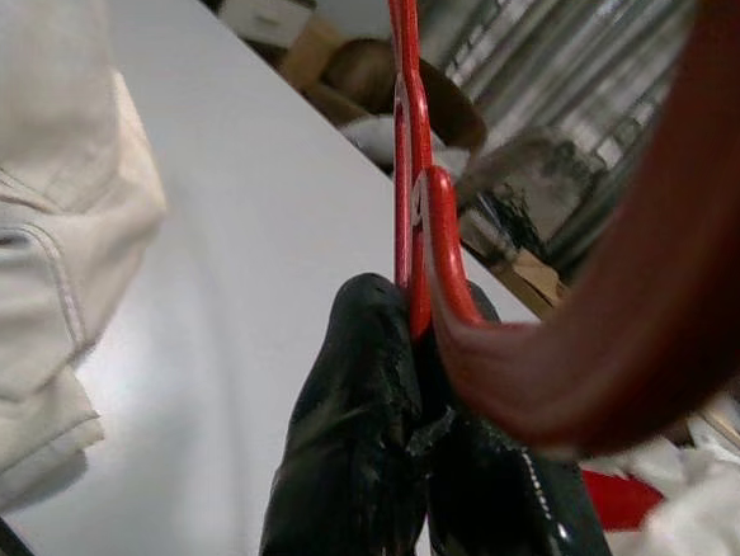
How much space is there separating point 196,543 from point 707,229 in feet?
0.843

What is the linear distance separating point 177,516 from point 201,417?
5.6 cm

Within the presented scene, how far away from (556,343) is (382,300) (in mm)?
29

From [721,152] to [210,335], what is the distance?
0.321m

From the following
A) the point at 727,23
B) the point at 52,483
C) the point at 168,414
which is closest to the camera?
the point at 727,23

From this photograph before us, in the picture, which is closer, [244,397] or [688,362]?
[688,362]

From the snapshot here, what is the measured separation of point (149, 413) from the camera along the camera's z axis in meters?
0.266

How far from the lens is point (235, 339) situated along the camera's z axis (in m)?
0.341

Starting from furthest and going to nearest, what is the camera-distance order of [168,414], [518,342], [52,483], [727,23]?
[168,414] → [52,483] → [518,342] → [727,23]

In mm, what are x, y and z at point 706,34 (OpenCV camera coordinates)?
(26, -19, 40)

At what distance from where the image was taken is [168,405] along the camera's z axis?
277 millimetres

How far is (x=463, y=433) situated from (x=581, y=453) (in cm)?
2.0

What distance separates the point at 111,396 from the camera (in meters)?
0.258

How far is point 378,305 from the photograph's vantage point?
7.5 cm

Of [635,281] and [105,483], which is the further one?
[105,483]

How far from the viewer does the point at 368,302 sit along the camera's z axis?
76mm

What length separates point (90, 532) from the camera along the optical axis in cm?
21.6

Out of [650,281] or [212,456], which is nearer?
[650,281]

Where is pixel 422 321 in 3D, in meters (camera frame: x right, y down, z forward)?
(0.008, 0.006, 0.077)

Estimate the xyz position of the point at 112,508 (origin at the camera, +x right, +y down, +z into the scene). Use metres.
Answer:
(-0.112, 0.100, 0.227)

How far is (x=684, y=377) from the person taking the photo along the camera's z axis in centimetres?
4.1

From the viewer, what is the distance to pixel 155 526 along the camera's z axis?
0.764 feet

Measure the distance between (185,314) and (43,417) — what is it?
108 millimetres
